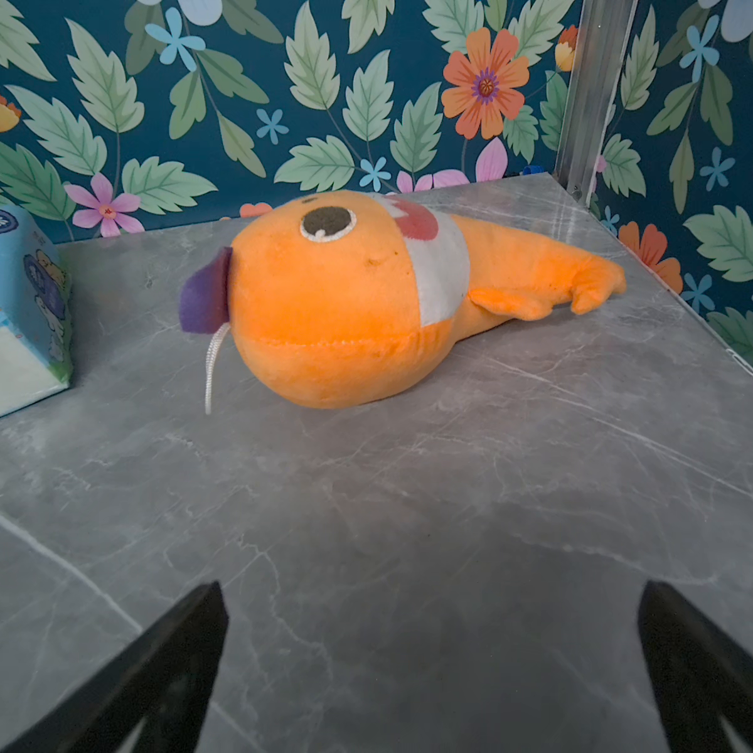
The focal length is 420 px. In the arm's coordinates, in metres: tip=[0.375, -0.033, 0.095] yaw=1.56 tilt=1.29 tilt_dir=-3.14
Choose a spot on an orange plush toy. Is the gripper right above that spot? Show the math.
Orange plush toy: at (352, 283)
Where the gripper would land: (436, 693)
Error right in the picture: about -0.028 m
Error up in the picture: about 0.109 m
Picture right, in the arm's axes = (cos(yaw), sin(yaw)) = (cos(1.56), sin(1.56)) = (0.011, 1.000)
Picture up, in the arm's axes = (-sin(yaw), cos(yaw)) = (-1.000, 0.011)
Move = error right * picture right + error up * picture up = -0.028 * (0.011, 1.000) + 0.109 * (-1.000, 0.011) = (-0.109, -0.027) m
Goal = tip + move = (0.375, -0.033) + (-0.109, -0.027) = (0.266, -0.060) m
Length of the move = sqrt((-0.109)^2 + (-0.027)^2) = 0.112 m
Lined up (within 0.02 m)? 0.112 >= 0.02, so no
